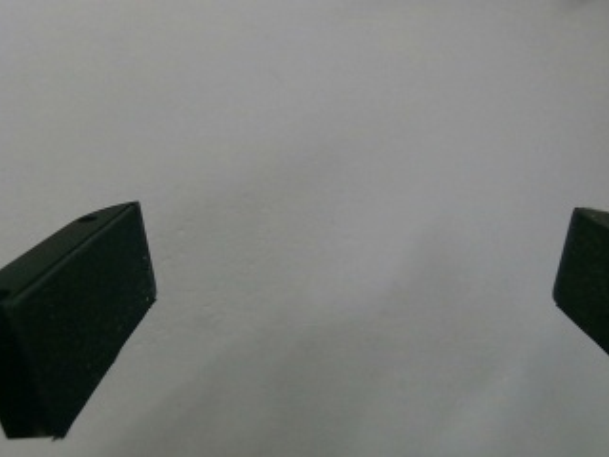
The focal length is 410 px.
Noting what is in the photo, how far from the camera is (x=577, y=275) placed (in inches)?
3.23

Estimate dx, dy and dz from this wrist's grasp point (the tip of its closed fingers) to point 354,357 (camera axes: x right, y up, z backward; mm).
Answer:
(1, -40, -23)

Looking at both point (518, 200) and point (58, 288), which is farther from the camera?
point (518, 200)

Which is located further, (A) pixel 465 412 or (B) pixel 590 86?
(B) pixel 590 86

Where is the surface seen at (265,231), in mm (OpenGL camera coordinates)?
(-15, -1, -160)

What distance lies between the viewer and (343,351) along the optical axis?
13.5 cm

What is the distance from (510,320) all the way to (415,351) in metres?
0.036

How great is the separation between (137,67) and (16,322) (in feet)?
0.607

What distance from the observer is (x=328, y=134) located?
18.5 cm

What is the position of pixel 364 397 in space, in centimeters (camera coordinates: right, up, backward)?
(1.9, -5.3, -12.8)

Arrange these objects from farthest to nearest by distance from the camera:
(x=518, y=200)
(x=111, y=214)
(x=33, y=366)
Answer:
(x=518, y=200) > (x=111, y=214) > (x=33, y=366)

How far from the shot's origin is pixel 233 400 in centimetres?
12.8

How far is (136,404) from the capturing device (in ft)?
0.420

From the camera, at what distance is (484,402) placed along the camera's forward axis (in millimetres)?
126

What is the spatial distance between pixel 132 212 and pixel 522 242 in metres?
0.138

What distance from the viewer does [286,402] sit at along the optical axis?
0.418ft

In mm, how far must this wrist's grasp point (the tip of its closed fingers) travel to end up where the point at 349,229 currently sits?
49

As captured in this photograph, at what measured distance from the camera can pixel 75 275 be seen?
69 mm

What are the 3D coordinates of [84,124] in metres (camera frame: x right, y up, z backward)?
(-0.098, 0.047, -0.190)

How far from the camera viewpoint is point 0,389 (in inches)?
2.39

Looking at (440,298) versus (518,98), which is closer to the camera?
(440,298)

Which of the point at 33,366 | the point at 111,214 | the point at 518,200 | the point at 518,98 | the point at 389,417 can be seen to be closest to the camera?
the point at 33,366

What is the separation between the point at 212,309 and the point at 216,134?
3.23 inches

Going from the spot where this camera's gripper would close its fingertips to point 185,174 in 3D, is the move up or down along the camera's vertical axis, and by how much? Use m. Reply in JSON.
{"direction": "up", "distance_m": 0.025}

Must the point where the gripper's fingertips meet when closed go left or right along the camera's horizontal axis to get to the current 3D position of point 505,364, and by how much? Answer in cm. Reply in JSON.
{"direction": "right", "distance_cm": 5.0}

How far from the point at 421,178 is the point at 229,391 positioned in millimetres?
111

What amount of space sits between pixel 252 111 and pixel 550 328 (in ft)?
0.497
